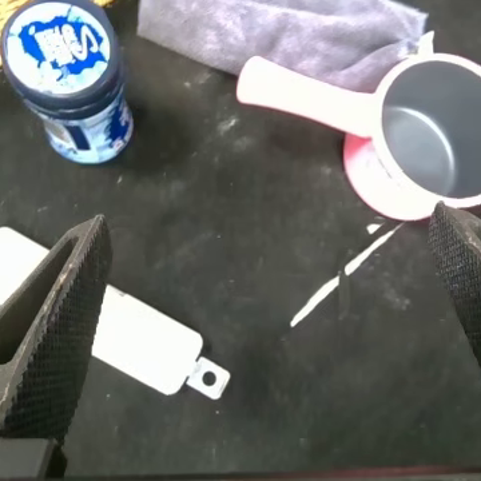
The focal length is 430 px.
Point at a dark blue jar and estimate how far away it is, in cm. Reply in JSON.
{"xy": [63, 68], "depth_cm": 17.8}
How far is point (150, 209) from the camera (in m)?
0.254
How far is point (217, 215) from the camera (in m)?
0.259
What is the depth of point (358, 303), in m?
0.263
